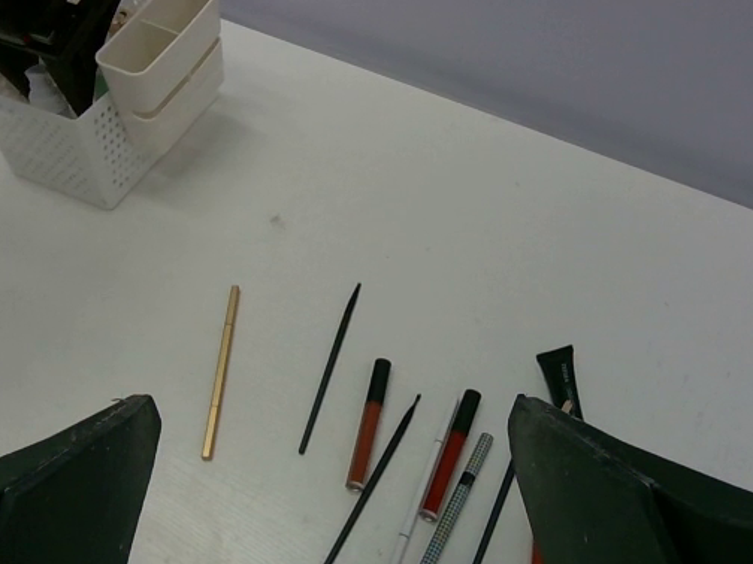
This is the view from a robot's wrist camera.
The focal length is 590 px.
**Question:** With the least rotation, the arm should get the gold pencil at (220, 375) off the edge of the image. Should the camera yaw left or right?
**Answer:** right

**Question:** Moving the black tube at (561, 375) away from the photo's centre by pushing: which side is the pusher on, left or right?
**Answer:** left

**Question:** Suppose this picture is shown in an ordinary, unmirrored preview. Does the gold pencil at (220, 375) appear on the right or left side of the black tube at (561, 375)?
**Answer:** left

**Question:** In a y-up frame laid over the photo, is the y component of the offset vector from the white pencil at (413, 517) toward the gold pencil at (220, 375) positive or negative?
**Answer:** positive

